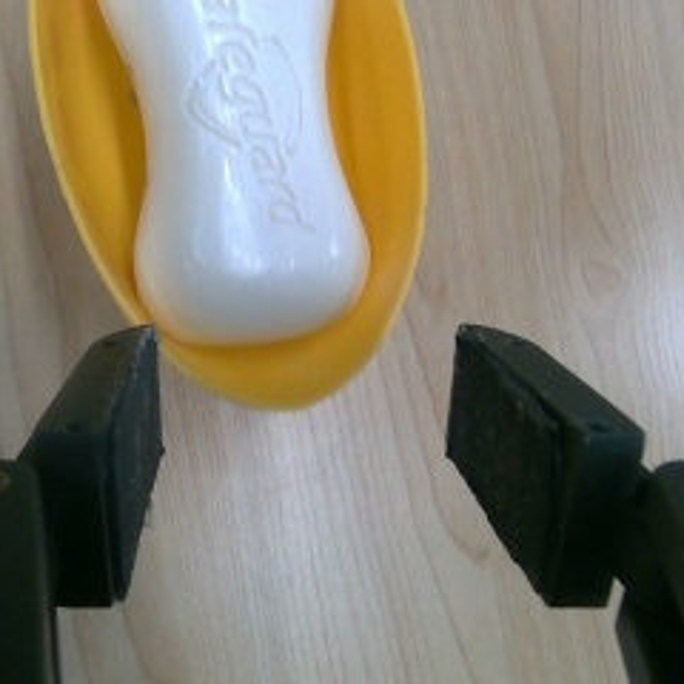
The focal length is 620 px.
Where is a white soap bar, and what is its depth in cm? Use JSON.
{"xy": [252, 243], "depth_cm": 12.3}
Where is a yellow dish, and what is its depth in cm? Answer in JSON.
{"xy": [275, 377], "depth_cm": 13.0}
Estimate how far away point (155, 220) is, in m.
0.12
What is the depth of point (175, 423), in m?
0.17
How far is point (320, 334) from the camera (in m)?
0.13
